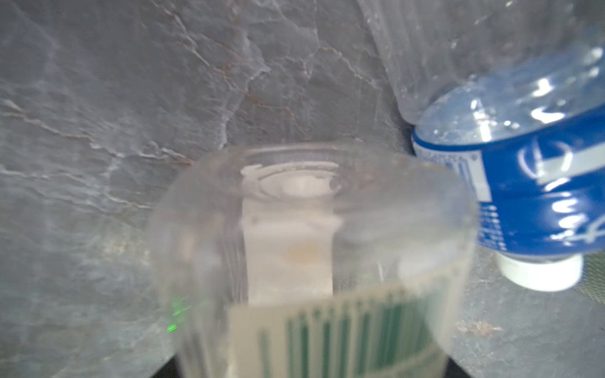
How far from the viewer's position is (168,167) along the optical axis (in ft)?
0.268

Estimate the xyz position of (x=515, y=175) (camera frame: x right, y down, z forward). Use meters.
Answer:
(0.062, -0.003, 0.063)

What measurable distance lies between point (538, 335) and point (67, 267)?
0.337 metres

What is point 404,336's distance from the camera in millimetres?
69

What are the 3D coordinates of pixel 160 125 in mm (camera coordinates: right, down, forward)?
(-53, -21, 78)

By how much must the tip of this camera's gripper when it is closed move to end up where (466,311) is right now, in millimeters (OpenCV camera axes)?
(117, 35, 59)

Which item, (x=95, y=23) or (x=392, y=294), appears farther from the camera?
(x=392, y=294)

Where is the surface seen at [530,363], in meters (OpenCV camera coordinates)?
(0.214, 0.158, 0.201)

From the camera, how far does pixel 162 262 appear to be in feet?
0.293

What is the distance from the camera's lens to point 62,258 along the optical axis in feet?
0.257

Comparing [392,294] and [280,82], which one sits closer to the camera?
[280,82]

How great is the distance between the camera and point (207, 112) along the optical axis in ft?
0.267

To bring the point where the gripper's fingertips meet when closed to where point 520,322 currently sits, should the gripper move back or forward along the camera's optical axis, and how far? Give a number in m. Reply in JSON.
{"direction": "forward", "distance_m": 0.084}

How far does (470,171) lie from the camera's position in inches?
2.82

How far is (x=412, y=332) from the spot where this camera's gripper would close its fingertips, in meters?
0.091

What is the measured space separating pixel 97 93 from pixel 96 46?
1.4 centimetres

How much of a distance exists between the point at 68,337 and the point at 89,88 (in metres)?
0.091

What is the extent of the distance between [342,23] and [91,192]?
0.114m

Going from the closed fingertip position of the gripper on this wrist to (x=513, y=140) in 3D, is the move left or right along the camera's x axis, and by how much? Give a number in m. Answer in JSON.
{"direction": "right", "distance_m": 0.060}

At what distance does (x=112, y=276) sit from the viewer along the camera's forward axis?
3.32 inches

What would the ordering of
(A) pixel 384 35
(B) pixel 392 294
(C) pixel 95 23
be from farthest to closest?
1. (B) pixel 392 294
2. (A) pixel 384 35
3. (C) pixel 95 23

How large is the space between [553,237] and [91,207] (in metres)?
0.157

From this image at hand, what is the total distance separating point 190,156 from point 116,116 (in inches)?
1.02

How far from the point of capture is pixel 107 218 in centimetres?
8.0

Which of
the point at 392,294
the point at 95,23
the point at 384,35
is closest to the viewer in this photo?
the point at 95,23

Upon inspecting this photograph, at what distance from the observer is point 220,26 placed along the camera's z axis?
0.077 metres
